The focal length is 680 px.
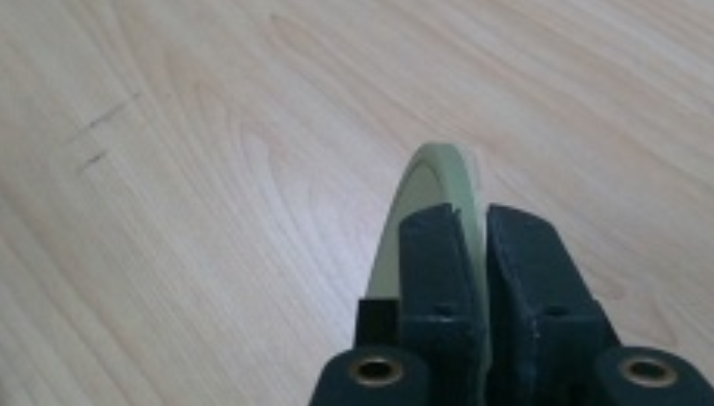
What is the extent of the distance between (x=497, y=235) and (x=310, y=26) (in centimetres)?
28.0

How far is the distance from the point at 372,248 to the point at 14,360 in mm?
156

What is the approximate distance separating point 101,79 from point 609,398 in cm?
35.1

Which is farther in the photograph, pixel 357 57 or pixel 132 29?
pixel 132 29

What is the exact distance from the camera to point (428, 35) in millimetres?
338

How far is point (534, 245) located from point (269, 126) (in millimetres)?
248

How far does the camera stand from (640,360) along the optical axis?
70mm

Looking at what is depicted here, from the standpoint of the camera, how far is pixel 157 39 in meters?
0.375

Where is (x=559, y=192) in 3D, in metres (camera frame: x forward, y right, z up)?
(0.279, 0.085, 0.005)

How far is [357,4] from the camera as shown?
359 mm

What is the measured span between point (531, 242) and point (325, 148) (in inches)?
8.92

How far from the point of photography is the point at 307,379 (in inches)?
10.20

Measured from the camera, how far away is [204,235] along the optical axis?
0.303m

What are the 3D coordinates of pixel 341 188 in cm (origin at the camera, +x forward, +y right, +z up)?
(30.1, -0.6, 0.6)

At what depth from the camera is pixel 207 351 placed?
0.898 feet

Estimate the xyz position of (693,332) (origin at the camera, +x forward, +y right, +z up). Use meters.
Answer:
(0.238, 0.124, -0.047)

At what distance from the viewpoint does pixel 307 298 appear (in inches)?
10.92

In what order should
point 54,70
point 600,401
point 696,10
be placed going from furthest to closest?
point 54,70 → point 696,10 → point 600,401

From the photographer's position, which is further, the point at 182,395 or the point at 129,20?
the point at 129,20

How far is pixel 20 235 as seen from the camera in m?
0.324

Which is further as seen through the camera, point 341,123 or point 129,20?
point 129,20

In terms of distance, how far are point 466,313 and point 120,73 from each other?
33.0 centimetres

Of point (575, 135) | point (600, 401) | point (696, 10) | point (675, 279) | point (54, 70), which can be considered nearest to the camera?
point (600, 401)
